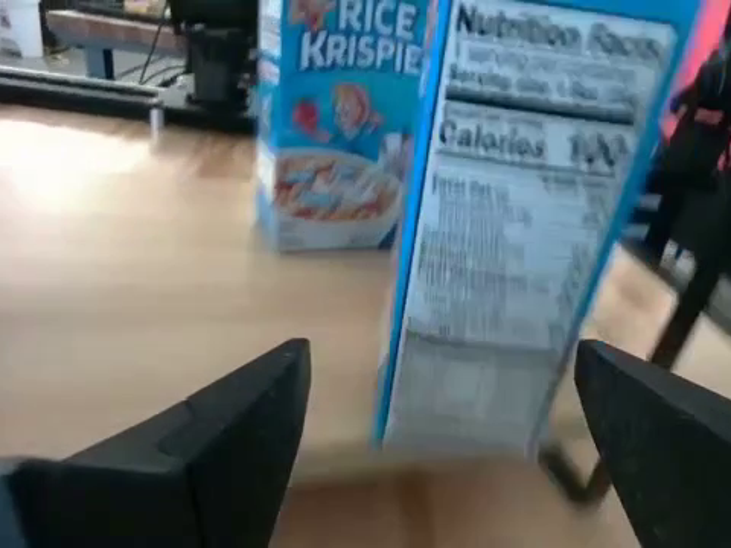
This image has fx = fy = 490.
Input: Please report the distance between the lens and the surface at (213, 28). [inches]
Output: 19.9 in, roughly.
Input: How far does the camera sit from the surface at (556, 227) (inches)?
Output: Somewhere near 3.8 in.
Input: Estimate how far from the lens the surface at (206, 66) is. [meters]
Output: 0.528 m or so.
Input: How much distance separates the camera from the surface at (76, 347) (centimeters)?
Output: Depth: 14.9 cm.
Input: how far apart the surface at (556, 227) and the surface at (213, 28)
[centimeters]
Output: My estimate is 51.0 cm.
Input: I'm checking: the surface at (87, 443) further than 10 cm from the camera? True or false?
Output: True
